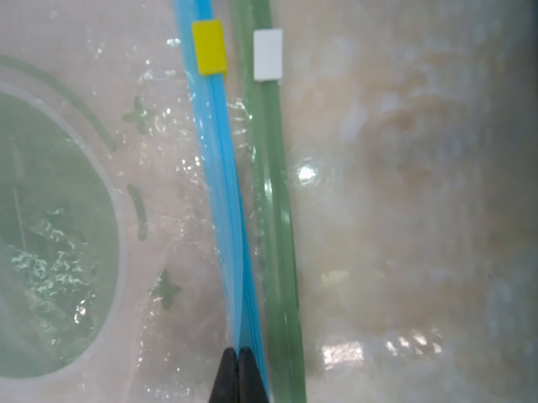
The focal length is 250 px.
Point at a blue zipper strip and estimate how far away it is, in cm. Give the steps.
Location: (235, 284)
Opposite edges: (209, 197), (240, 192)
Span in the image = √((240 − 209)² + (197 − 192)²) = 31 px
Actual span ≈ 1.1 cm
Distance from the camera = focal length × actual span ÷ span in the image = 250 × 1.1 ÷ 31 = 8.9 cm
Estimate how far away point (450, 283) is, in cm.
9.1
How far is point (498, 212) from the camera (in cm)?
8.8
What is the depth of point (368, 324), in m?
0.094
